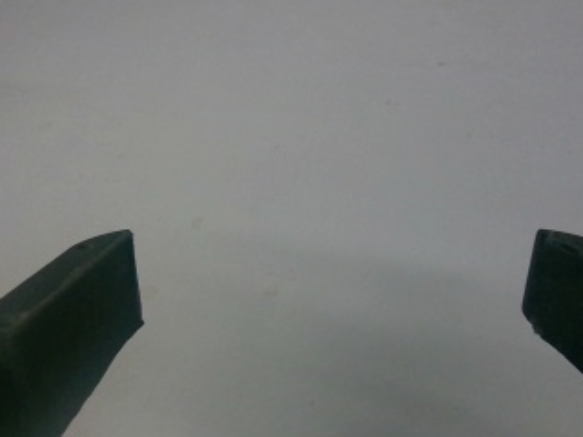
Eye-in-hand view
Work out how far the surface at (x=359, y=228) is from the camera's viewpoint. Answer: Roughly 191 mm.
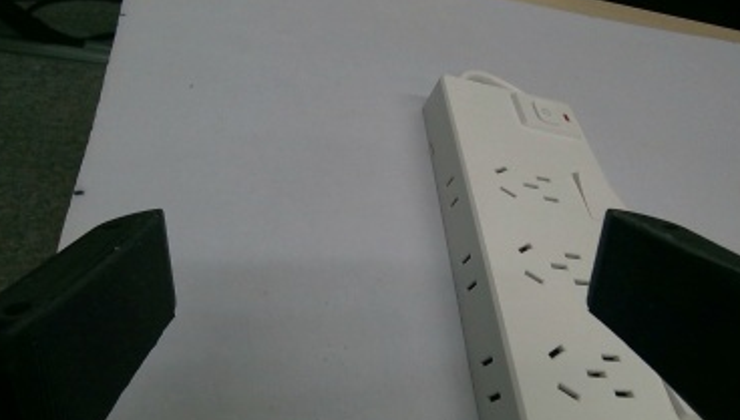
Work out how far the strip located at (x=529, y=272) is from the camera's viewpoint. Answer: Roughly 177 mm.
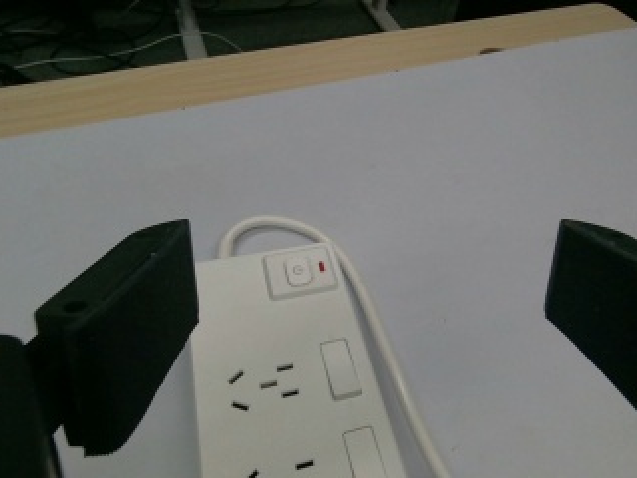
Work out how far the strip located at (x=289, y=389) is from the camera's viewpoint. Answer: Roughly 205 mm.
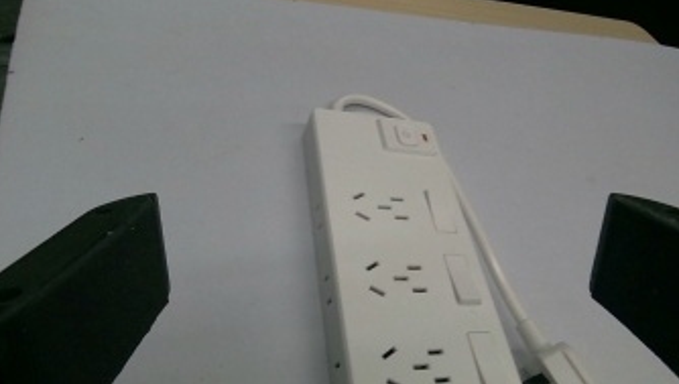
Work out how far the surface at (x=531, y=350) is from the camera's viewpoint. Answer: Roughly 223 mm.
